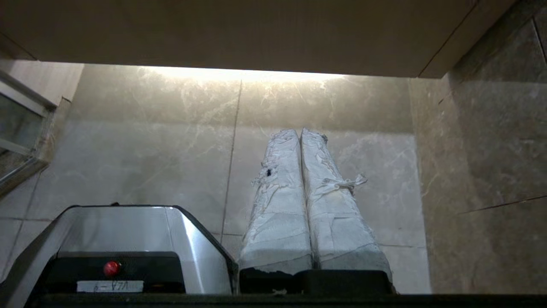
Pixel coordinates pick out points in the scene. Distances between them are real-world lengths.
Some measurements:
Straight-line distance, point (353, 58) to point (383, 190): 0.381 m.
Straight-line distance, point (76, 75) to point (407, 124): 1.103 m.
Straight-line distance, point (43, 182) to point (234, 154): 0.583 m.
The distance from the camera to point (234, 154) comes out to 0.840 m.
